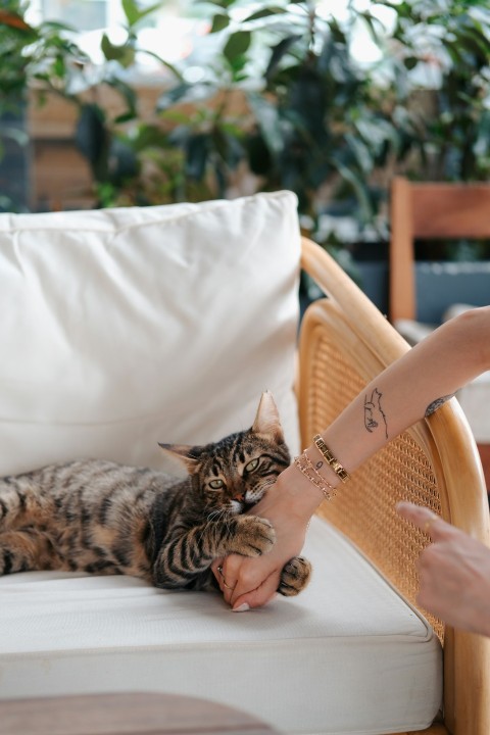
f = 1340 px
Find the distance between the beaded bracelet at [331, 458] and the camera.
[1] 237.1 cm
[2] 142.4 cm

2

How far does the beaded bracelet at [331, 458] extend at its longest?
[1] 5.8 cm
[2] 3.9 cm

1

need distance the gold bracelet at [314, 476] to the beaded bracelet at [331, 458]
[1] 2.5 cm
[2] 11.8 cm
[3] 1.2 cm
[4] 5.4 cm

1

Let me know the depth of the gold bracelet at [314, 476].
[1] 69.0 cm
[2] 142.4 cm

2

